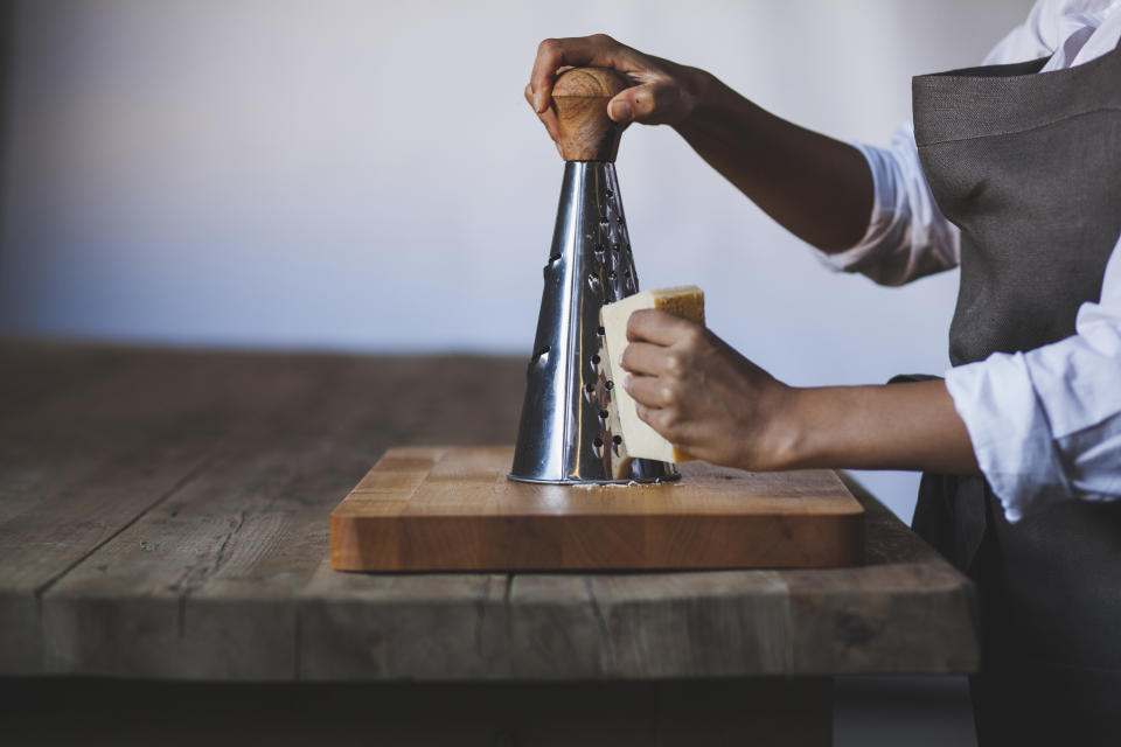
Prompt: Looking at this photo, what's the depth of the wooden cutting board, in centimetres? No need to be exact. Use a full sentence.
Response: The camera sees the wooden cutting board at a depth of 98 cm.

Prompt: The cheese grater at (x=576, y=302) closer than 80 cm to the lens? Answer yes or no.
Response: No.

Prompt: Need depth of the shirt cuff at (x=1009, y=433) from the camera. Use centimetres. No need to be exact. Use a full sentence.
Response: Along the camera's viewing axis, the shirt cuff at (x=1009, y=433) is 93 cm out.

Prompt: From this vantage point, how far off is the block of cheese, in centimetres? No need to be exact. Use a full sentence.
Response: The block of cheese has a depth from the camera of 103 cm.

Prompt: Any idea how far the surface at (x=981, y=516) is from the block of cheese at (x=618, y=343), in centimetres? No need to be exact. Use a full sentence.
Response: The Euclidean distance from the surface at (x=981, y=516) to the block of cheese at (x=618, y=343) measures 30 cm.

Prompt: What's the distance between the surface at (x=889, y=431) and the cheese grater at (x=576, y=302), in centimetres? No need to be exact. Use a full sentence.
Response: Between the surface at (x=889, y=431) and the cheese grater at (x=576, y=302), the distance is 28 cm.

